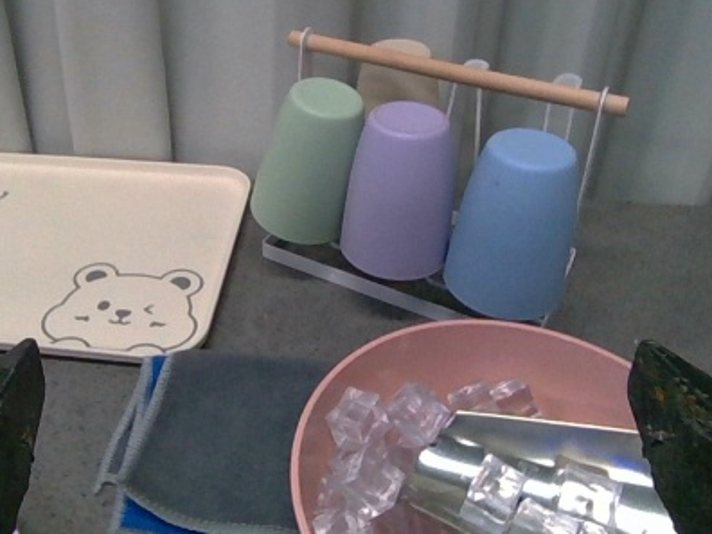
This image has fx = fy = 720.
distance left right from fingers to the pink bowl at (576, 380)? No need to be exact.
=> right: 0.15 metres
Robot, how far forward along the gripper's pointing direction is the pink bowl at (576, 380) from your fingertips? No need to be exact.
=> ~0.20 metres
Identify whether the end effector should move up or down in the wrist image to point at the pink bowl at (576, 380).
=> down
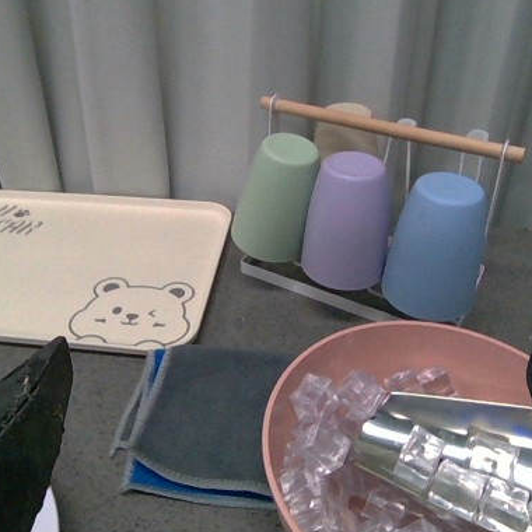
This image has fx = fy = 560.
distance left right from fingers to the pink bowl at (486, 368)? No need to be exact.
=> right: 0.15 metres
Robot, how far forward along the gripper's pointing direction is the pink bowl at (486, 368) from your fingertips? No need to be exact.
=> ~0.20 metres
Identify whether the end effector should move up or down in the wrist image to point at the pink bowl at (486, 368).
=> down
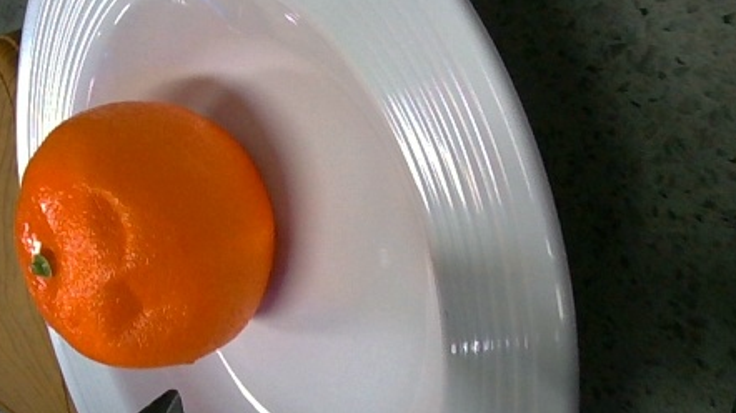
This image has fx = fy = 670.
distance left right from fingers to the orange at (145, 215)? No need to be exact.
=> left: 0.06 metres
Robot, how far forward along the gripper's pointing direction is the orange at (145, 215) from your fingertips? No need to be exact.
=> ~0.06 metres
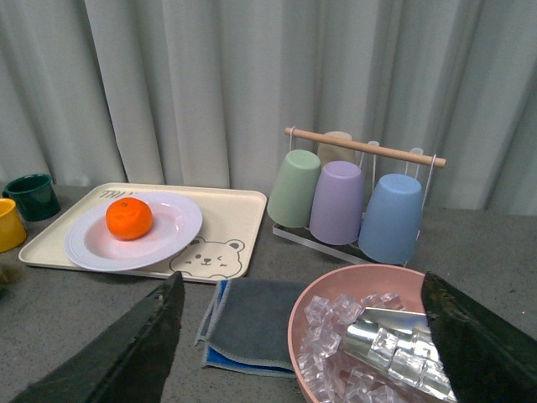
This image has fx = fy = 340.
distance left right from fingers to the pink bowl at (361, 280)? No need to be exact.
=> right: 0.10 metres
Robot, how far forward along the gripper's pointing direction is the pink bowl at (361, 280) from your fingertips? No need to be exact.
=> ~0.21 metres
